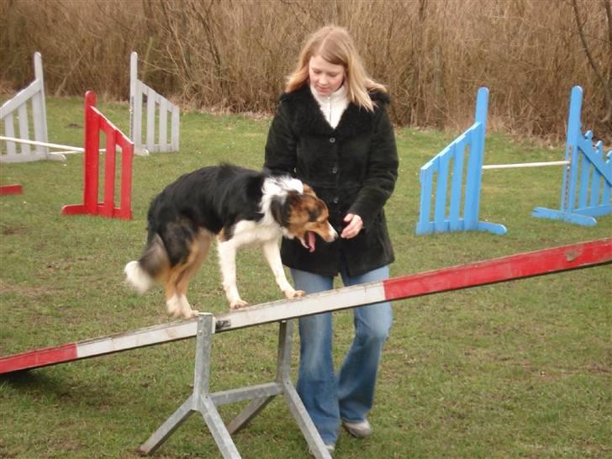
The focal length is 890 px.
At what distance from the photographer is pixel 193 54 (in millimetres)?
19156

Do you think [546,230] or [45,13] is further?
[45,13]

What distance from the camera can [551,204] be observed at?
11.4 meters

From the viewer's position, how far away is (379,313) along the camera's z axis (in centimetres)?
420

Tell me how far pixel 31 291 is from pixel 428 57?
1177cm

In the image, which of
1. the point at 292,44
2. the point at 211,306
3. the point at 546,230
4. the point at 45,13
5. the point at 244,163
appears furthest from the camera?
the point at 45,13

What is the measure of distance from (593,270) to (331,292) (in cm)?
521

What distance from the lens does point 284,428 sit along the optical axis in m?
4.71

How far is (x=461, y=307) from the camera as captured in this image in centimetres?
693

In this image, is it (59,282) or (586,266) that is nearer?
(586,266)

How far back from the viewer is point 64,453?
428 centimetres

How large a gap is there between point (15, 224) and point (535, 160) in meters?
8.55

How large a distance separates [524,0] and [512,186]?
207 inches

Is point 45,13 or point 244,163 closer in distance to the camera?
point 244,163

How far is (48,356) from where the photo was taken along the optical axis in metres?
4.53

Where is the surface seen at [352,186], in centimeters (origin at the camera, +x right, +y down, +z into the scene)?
(22, -20, 421)

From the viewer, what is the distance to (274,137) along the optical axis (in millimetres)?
4293

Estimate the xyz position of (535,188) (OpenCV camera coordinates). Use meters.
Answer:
(3.22, -0.57, 12.53)

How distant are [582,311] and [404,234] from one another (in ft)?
9.44

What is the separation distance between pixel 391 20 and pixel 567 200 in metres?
7.94

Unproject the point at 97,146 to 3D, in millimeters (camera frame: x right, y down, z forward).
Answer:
(-2375, -941, 10141)

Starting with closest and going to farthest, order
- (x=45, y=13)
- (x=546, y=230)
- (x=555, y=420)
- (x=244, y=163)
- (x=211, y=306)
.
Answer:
(x=555, y=420) < (x=211, y=306) < (x=546, y=230) < (x=244, y=163) < (x=45, y=13)

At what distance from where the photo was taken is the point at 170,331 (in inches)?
157
